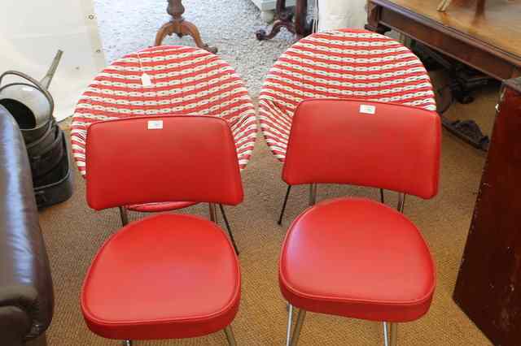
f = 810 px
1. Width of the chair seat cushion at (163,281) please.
about 0.43 m
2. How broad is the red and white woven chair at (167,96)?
about 0.57 m
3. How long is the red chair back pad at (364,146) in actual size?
about 0.44 m
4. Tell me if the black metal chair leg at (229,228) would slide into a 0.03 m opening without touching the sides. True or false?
true
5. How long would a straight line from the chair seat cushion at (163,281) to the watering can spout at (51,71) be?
about 1.48 m
